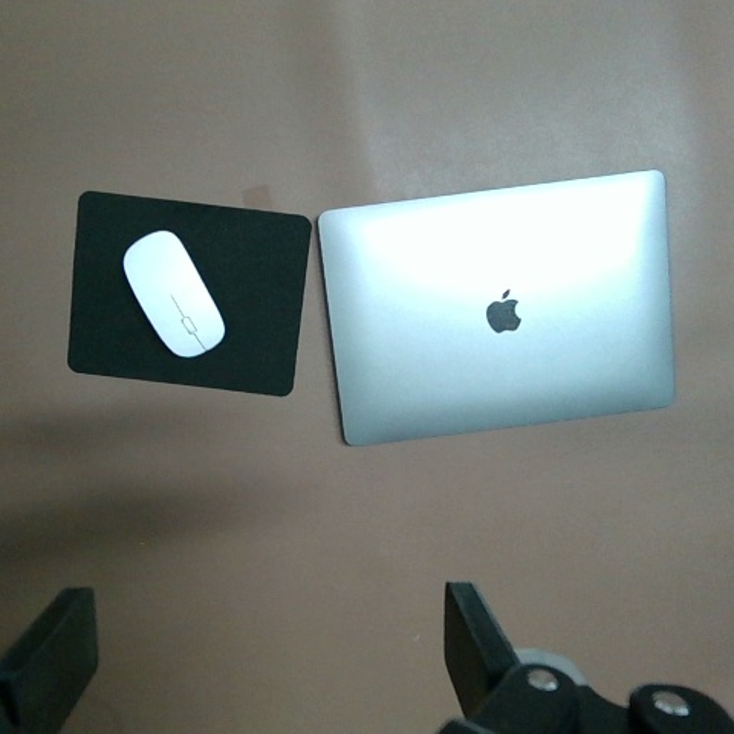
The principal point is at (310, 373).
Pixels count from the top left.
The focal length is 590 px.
Query: where is the mouse relative to the camera? answer as x, y, z in cm, using x right, y down, z forward.
Result: -12.1, -7.4, 50.6
Query: What are the coordinates, in cm, of the laptop in a camera-centered frame with axes x right, y down, z forward?
Result: 17.5, -5.9, 52.4
